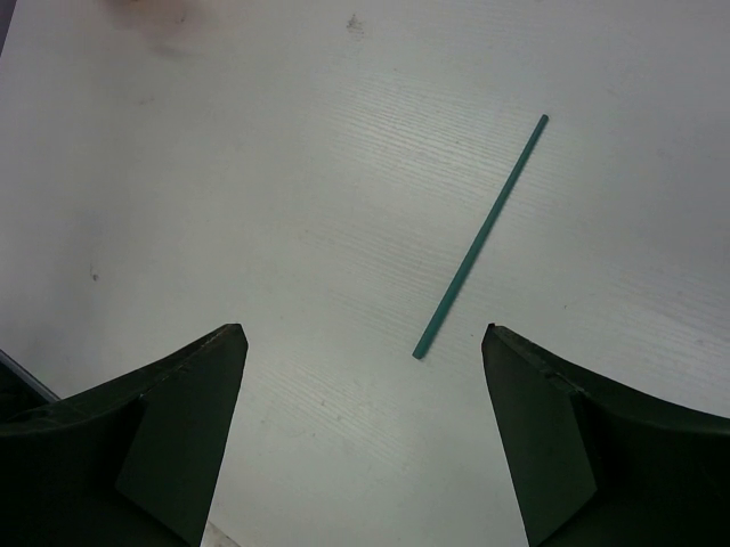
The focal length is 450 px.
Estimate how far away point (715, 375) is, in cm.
25.4
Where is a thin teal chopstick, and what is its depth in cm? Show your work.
Location: (427, 339)
Opposite edges: (416, 358), (547, 116)
Apparent size = sqrt((547 - 416)^2 + (358 - 116)^2) = 275 px
Actual size: about 18.7 cm
Depth = focal length * actual size / apparent size = 450 * 18.7 / 275 = 30.6 cm
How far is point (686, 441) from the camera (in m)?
0.053
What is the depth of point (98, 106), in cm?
47.8
